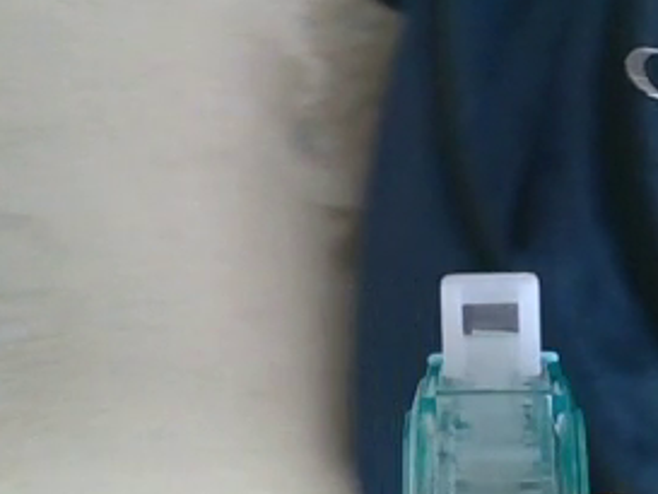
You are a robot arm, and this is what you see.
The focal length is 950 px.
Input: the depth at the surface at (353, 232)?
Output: It's roughly 25.5 cm from the lens.
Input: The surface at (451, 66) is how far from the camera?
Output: Approximately 21.5 cm.
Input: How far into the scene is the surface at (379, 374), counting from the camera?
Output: The camera is 21.3 cm from the surface at (379, 374).
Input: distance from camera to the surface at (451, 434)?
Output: 7.1 cm.
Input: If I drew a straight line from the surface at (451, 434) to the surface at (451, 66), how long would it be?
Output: Straight line: 15.5 cm.
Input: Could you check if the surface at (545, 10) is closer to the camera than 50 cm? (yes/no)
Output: Yes
